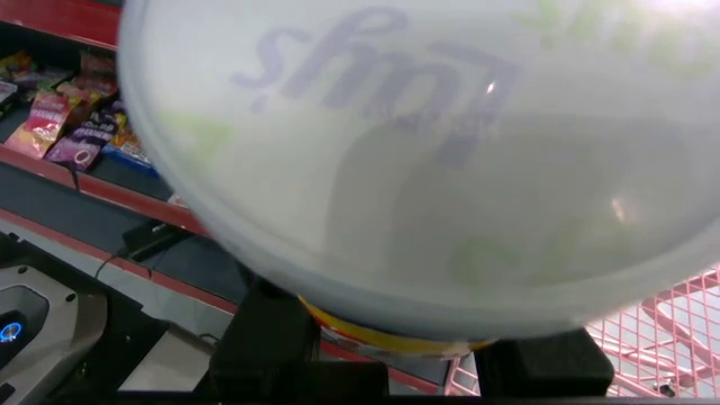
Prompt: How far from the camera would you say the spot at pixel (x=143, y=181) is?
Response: 0.758 m

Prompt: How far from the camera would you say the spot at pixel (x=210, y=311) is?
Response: 1.109 m

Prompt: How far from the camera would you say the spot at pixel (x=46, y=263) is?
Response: 0.348 m

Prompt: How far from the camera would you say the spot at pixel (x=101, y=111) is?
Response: 0.868 m

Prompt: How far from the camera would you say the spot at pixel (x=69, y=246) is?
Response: 1.140 m

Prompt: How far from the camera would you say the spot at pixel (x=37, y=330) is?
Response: 0.300 m

